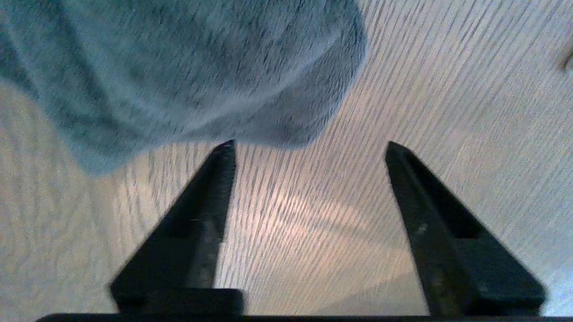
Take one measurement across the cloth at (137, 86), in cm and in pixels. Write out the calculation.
True size ≈ 18.1 cm
Edges: (18, 86), (349, 86)
Apparent size = 349 - 18 = 331 px
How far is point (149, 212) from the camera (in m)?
0.221
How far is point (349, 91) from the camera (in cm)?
17.7
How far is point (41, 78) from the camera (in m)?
0.141
